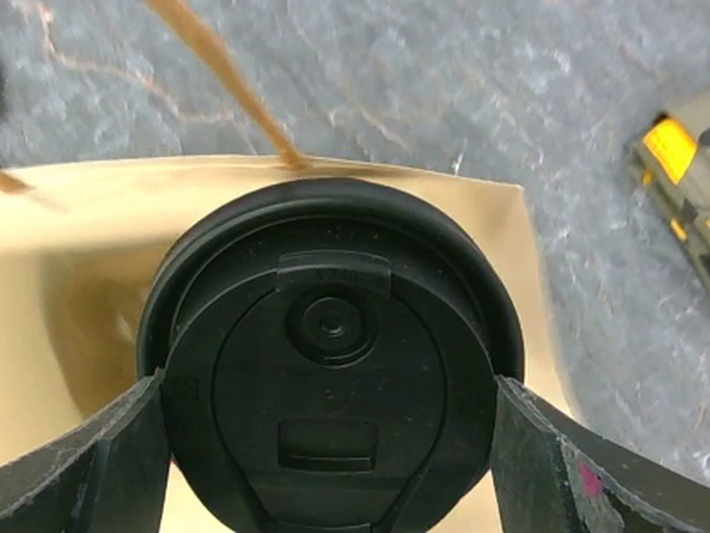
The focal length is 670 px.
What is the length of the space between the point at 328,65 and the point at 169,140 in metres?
0.132

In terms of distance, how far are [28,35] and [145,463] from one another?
0.490 meters

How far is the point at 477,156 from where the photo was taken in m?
0.500

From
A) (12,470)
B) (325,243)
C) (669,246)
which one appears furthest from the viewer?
(669,246)

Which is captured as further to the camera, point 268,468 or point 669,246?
point 669,246

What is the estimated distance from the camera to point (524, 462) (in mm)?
119

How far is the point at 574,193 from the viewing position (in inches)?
19.54

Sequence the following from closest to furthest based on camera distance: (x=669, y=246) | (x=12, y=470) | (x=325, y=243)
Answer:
(x=12, y=470)
(x=325, y=243)
(x=669, y=246)

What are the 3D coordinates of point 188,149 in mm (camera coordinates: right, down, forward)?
(-123, -86, 493)

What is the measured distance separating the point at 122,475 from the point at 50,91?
0.466 metres

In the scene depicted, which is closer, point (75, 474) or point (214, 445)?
point (75, 474)

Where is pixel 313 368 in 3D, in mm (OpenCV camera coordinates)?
(-8, 20, 133)

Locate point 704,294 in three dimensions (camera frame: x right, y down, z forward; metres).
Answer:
(0.251, 0.021, 0.482)

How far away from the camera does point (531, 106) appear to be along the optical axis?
1.677 ft

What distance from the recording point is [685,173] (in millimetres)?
463

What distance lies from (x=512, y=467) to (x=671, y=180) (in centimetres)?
39.9

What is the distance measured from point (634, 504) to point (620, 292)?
0.431 m

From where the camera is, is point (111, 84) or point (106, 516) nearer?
point (106, 516)

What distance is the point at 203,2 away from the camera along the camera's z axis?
0.521m

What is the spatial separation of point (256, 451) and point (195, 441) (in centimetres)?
1.3

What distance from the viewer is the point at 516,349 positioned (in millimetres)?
143

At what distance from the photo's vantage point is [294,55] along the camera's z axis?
0.513m

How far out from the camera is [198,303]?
0.131m
